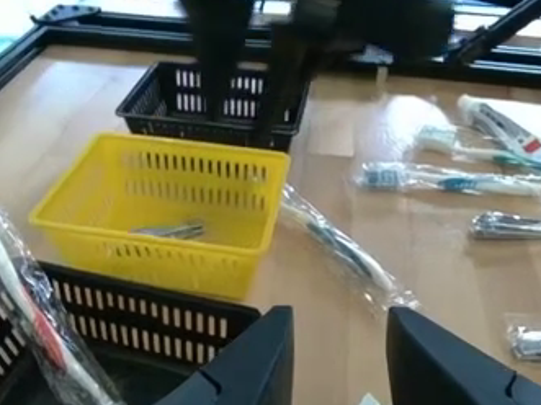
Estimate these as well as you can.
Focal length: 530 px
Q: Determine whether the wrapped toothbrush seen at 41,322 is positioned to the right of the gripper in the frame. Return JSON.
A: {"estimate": false}
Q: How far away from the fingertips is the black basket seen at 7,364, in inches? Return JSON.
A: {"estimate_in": 10.4}
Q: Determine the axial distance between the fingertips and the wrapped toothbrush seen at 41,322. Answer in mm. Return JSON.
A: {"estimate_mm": 149}
